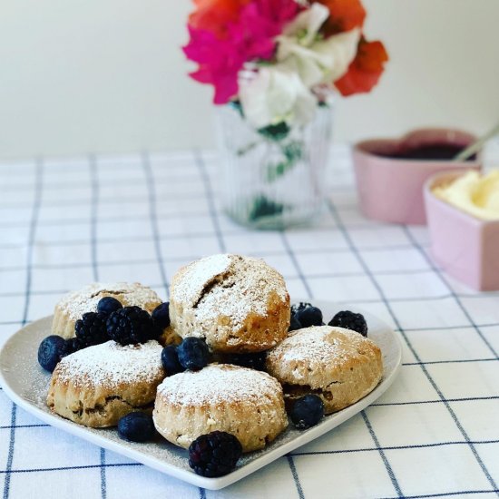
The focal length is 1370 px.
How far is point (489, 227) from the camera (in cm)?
82.5
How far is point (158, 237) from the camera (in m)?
0.940
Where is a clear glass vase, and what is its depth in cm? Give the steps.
Location: (273, 170)
Edge pixels: (236, 106), (305, 224)
Size in pixels = sqrt((305 - 236)**2 + (224 - 106)**2) = 137 px
Real size ~ 9.2 cm
Distance = focal length * real size / size in pixels = 1370 * 9.2 / 137 = 92.0 cm
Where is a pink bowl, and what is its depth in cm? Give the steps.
Location: (402, 175)
Edge pixels: (359, 200), (469, 133)
Size in pixels = sqrt((469 - 359)**2 + (200 - 133)**2) = 129 px
Real size ~ 8.9 cm
Distance = focal length * real size / size in pixels = 1370 * 8.9 / 129 = 94.5 cm
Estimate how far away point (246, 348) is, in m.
0.678
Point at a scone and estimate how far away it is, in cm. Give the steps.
Location: (220, 406)
Edge pixels: (154, 405), (283, 406)
Size in pixels = sqrt((283 - 154)**2 + (406 - 405)**2) = 129 px
Real size ~ 6.0 cm
Distance = focal length * real size / size in pixels = 1370 * 6.0 / 129 = 63.7 cm
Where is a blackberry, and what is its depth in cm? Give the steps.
Location: (214, 454)
Edge pixels: (189, 463), (240, 445)
Size in pixels = sqrt((240 - 189)**2 + (463 - 445)**2) = 54 px
Real size ~ 2.5 cm
Distance = focal length * real size / size in pixels = 1370 * 2.5 / 54 = 63.4 cm
